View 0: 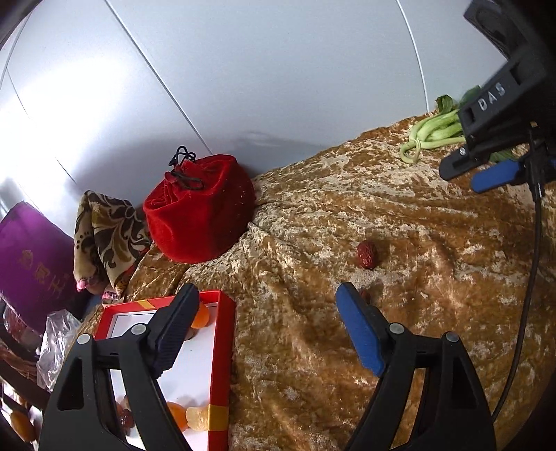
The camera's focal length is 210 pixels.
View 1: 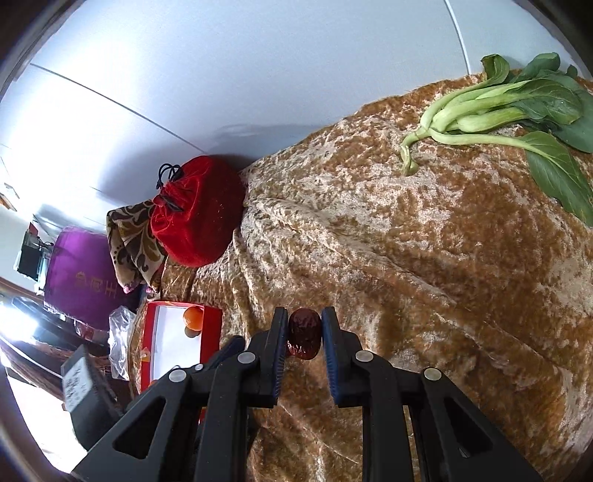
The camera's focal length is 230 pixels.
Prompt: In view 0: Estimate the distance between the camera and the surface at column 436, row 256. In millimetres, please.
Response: 144 millimetres

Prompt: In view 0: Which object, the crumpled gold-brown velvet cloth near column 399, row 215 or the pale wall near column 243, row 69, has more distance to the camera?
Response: the pale wall

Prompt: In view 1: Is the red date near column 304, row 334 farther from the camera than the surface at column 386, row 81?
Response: no

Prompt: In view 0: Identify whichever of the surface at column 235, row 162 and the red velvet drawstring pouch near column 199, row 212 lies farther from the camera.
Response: the surface at column 235, row 162

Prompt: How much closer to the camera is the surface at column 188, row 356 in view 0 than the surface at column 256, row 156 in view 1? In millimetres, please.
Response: 143 millimetres

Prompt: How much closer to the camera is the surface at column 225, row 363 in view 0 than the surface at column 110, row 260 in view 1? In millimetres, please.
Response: 309 millimetres

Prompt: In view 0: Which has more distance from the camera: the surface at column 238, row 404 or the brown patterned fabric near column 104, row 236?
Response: the brown patterned fabric near column 104, row 236

